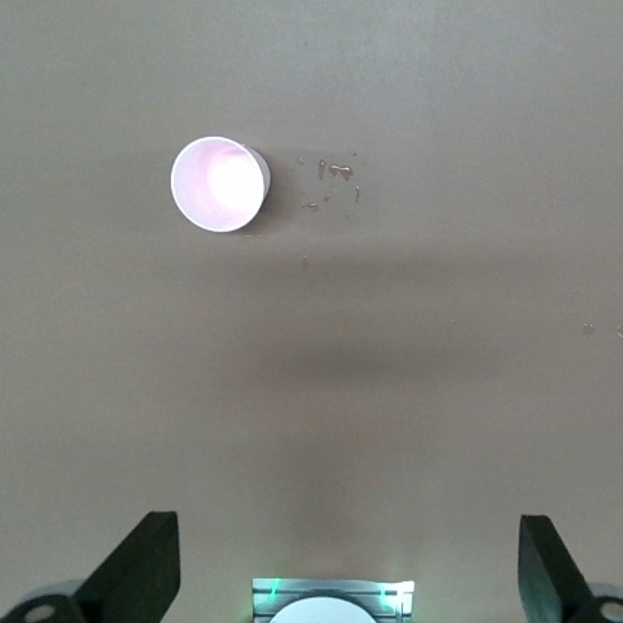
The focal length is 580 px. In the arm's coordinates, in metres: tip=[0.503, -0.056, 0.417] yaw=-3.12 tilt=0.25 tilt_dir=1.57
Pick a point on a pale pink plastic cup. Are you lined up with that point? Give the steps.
Pale pink plastic cup: at (220, 176)
Going straight down, the gripper lands at: (377, 228)
Gap right in the image: about -0.145 m
Gap up in the image: about 0.055 m
Image right, in the arm's axes = (cos(yaw), sin(yaw)) = (cos(-3.12), sin(-3.12)) = (-1.000, -0.022)
Image up, in the arm's axes = (-sin(yaw), cos(yaw)) = (0.022, -1.000)
Move = gap right * image right + gap up * image up = -0.145 * (-1.000, -0.022) + 0.055 * (0.022, -1.000) = (0.146, -0.052) m
New position = tip + move = (0.503, -0.056) + (0.146, -0.052) = (0.649, -0.108) m
Distance to move = sqrt(0.146^2 + (-0.052)^2) = 0.155 m
Lined up (within 0.02 m)? 0.155 >= 0.02, so no
